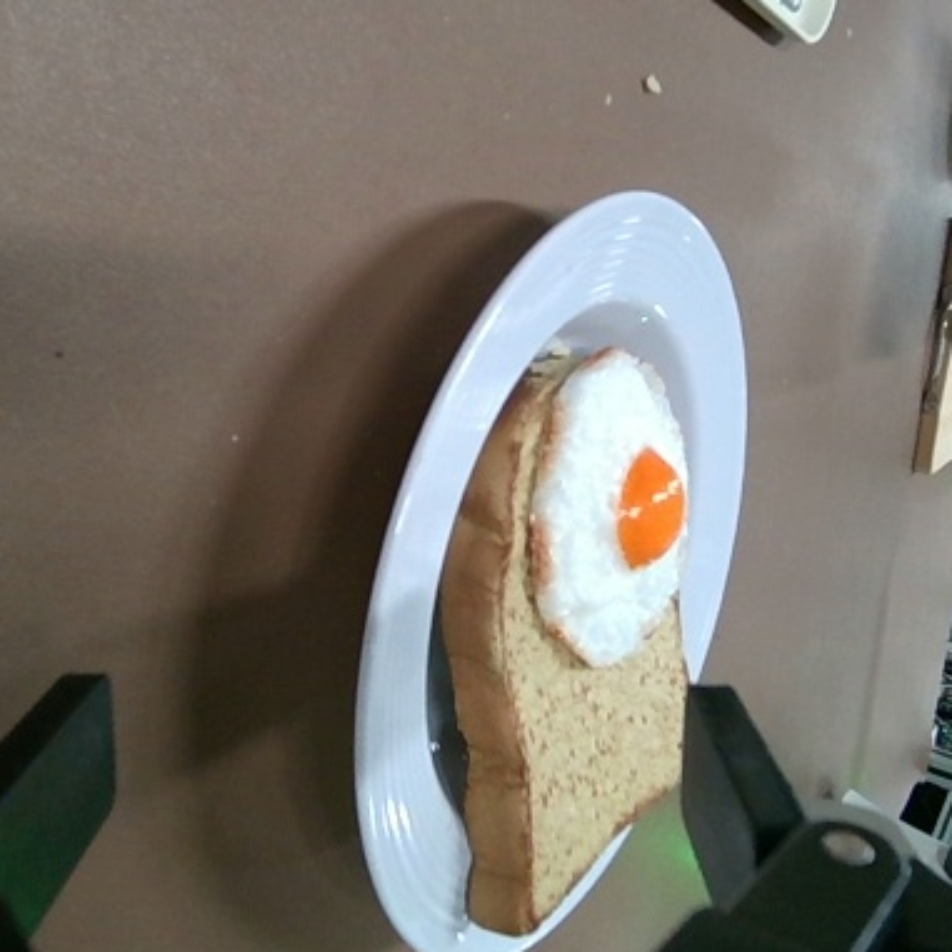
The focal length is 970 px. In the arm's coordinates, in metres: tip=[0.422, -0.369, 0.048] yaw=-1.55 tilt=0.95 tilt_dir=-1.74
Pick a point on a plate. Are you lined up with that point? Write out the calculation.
Plate: pixel (675, 276)
Spot straight below the gripper: (176, 637)
Offset right in the picture: about 0.166 m
Offset up in the picture: about 0.056 m
Picture right, in the arm's axes = (cos(yaw), sin(yaw)) = (cos(-1.55), sin(-1.55)) = (0.021, -1.000)
Picture up, in the arm's axes = (-sin(yaw), cos(yaw)) = (1.000, 0.021)
Move = offset right * picture right + offset up * picture up = 0.166 * (0.021, -1.000) + 0.056 * (1.000, 0.021) = (0.059, -0.165) m
New position = tip + move = (0.422, -0.369) + (0.059, -0.165) = (0.481, -0.534) m
Distance to move = sqrt(0.059^2 + (-0.165)^2) = 0.175 m
Lined up (within 0.02 m)? 0.175 >= 0.02, so no
